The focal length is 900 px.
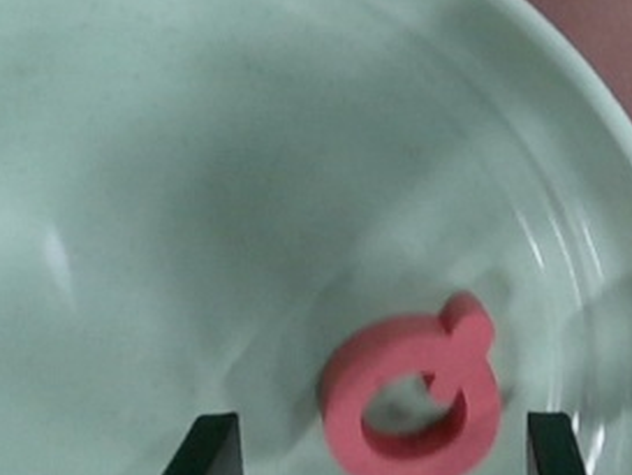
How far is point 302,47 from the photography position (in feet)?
0.465

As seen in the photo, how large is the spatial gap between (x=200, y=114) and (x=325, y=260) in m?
0.033

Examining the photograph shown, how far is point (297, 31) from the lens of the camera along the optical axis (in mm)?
140

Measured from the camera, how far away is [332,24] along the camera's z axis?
13.9 cm

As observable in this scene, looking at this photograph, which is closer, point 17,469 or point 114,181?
point 114,181

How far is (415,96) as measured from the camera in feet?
0.472

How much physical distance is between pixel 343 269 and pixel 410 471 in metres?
0.041

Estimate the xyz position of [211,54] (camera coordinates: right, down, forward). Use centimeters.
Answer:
(-1.6, -2.9, 14.3)

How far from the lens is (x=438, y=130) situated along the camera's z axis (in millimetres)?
147

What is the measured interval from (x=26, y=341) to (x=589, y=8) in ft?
0.367

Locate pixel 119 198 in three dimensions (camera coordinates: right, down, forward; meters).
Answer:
(-0.032, -0.007, 0.154)

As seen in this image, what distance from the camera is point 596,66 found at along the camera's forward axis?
149 mm

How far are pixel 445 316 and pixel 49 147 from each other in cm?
7.3

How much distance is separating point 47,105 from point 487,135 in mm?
70

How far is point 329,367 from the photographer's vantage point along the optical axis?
0.549 feet

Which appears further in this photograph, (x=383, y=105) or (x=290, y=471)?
(x=290, y=471)

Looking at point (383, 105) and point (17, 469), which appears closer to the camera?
point (383, 105)

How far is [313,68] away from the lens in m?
0.144

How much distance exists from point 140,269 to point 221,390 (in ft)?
0.089

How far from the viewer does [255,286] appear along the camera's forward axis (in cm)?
16.1

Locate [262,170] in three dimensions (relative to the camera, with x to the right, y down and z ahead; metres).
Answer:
(-0.009, -0.011, 0.153)
